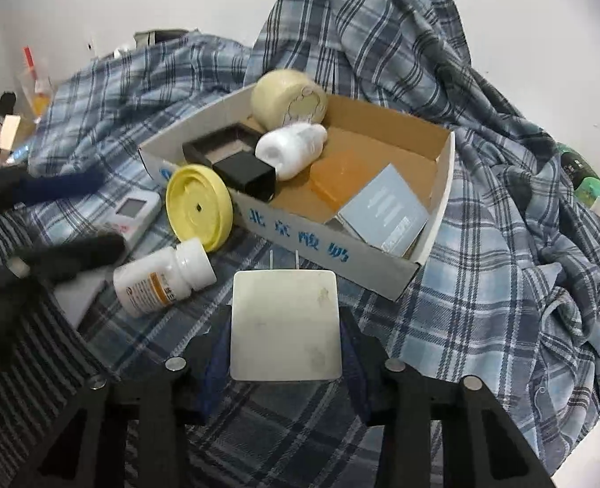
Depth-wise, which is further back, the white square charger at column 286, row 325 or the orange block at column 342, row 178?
The orange block
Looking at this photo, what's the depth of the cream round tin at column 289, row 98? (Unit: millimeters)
223 millimeters
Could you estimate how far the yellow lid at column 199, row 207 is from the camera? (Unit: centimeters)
17.2 centimeters
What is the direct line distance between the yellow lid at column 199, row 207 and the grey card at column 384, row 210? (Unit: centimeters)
12.0 centimeters
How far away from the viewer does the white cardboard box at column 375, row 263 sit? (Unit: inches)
5.5 inches
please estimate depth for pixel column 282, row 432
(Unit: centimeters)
11.0 centimeters
